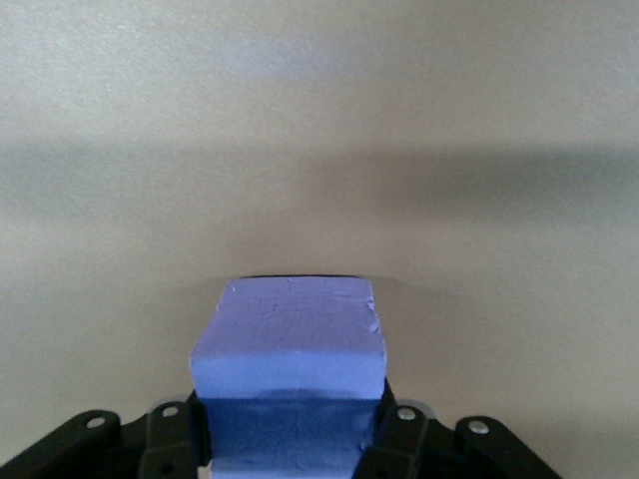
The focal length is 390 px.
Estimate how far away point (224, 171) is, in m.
0.155
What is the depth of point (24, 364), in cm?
18.6
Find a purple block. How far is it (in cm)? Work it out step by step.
Location: (290, 354)
Opposite edges: (193, 377), (383, 377)
Size in the image = 383 - 193 = 190 px
Actual size ~ 6.0 cm
Distance from the camera = focal length * actual size / size in the image = 390 * 6.0 / 190 = 12.3 cm
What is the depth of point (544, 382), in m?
0.185
